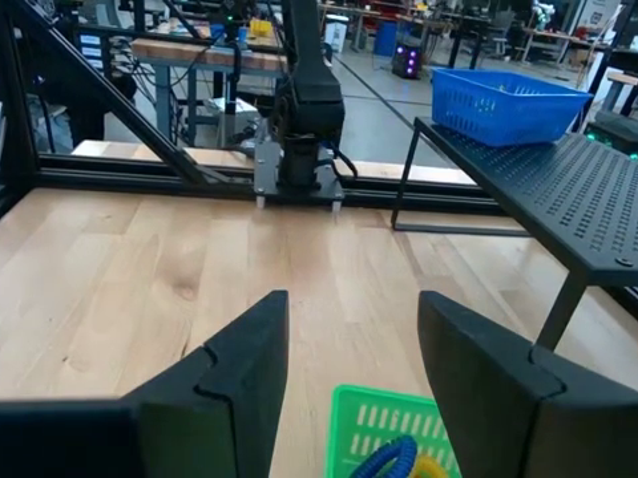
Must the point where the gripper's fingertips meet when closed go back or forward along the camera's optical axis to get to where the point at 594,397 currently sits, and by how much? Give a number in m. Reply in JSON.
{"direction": "back", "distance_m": 0.050}

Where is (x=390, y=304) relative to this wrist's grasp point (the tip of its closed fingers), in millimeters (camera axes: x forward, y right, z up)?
(338, 63, -50)

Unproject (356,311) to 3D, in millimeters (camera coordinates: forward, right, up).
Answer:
(432, 38, -72)

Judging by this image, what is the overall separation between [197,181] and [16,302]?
0.271m

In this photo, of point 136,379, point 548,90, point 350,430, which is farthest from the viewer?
point 548,90

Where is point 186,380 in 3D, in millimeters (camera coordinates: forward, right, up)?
(62, -19, -20)

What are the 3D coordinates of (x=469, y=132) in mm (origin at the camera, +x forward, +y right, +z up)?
(455, 159, 113)

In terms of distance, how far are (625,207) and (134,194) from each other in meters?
0.548

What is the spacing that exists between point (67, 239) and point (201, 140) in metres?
2.474

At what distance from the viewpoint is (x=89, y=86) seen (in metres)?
0.506

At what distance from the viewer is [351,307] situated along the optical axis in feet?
1.433

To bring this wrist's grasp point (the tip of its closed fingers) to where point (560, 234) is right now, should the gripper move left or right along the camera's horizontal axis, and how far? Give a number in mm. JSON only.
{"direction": "right", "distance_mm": 148}

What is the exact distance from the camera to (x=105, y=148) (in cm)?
70.8

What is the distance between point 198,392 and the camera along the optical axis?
59 millimetres

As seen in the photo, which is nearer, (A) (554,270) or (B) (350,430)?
(B) (350,430)

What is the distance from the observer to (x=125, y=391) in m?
0.316

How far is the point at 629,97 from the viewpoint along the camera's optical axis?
130.65 inches

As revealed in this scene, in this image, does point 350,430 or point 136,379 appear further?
point 136,379

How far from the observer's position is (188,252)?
0.480 meters

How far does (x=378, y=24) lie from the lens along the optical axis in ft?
17.817

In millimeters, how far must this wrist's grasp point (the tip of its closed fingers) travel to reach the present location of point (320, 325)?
303

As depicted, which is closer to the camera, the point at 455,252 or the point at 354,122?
the point at 455,252

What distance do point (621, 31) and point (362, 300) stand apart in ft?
13.571

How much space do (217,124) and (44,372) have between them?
2.786 metres

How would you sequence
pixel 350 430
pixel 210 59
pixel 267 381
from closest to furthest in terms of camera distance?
pixel 267 381 < pixel 350 430 < pixel 210 59

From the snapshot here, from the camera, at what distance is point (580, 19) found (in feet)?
14.897

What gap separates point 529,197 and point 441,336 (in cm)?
28.3
